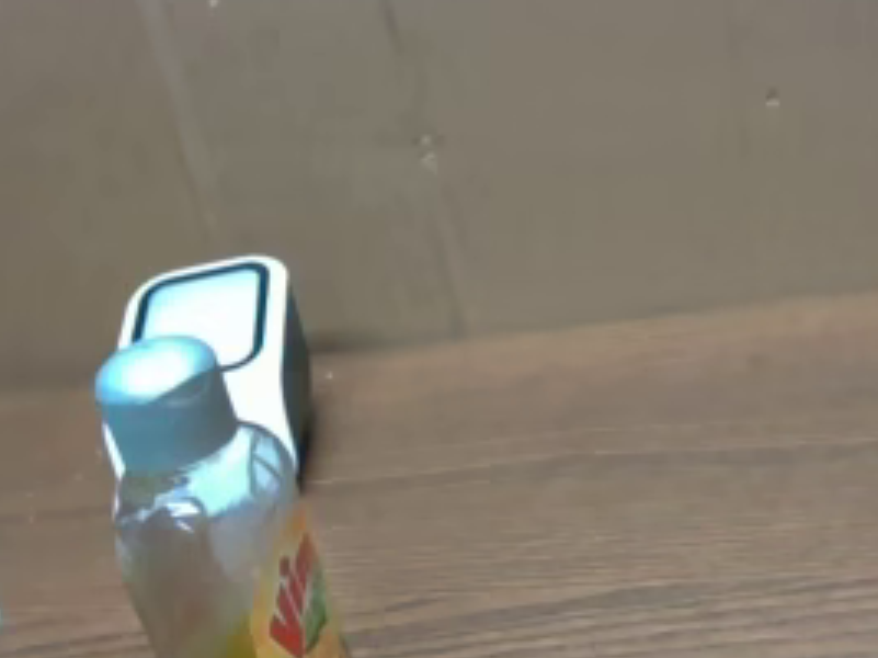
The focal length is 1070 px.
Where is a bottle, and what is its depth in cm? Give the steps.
Location: (215, 547)
Endpoints: (152, 643), (324, 585)
Span in the image = √((324 − 152)² + (643 − 585)²) = 182 px
Actual span ≈ 4.6 cm
Distance = focal length × actual span ÷ span in the image = 1070 × 4.6 ÷ 182 = 27.0 cm
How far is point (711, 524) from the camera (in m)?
0.43
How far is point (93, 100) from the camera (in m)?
0.63
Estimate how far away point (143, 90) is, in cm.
62.5
